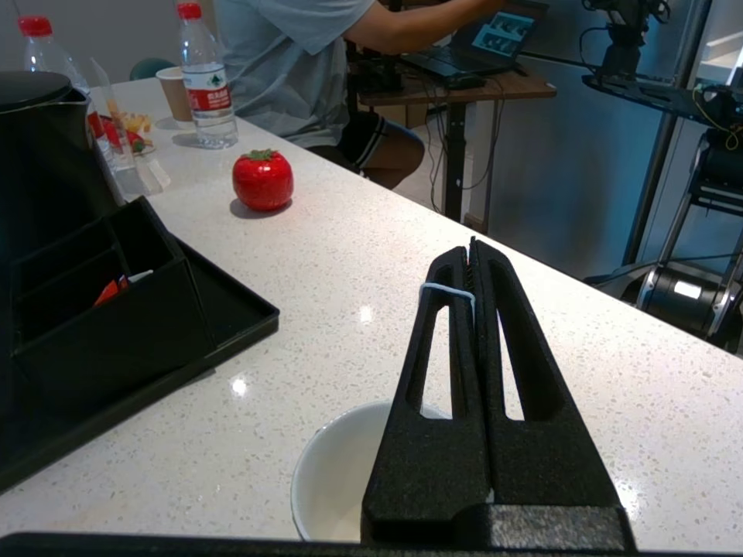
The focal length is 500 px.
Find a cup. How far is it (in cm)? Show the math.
Pixel: (169, 76)
Endpoints: (167, 68), (180, 122)
Apparent size = √((180 - 167)² + (122 - 68)²) = 56 px
Real size ≈ 9.4 cm
Distance = focal length · real size / apparent size = 500 · 9.4 / 56 = 83.9 cm
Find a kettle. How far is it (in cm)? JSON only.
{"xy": [15, 152], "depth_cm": 42.0}
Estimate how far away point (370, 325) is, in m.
0.47
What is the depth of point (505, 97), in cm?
125.2
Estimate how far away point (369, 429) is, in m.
0.26
